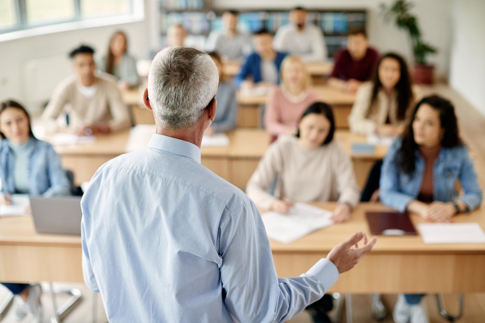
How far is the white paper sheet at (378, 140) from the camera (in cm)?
388.4
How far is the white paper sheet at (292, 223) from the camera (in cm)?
252.0
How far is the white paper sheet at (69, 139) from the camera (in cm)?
388.5
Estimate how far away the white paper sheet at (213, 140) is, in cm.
387.3
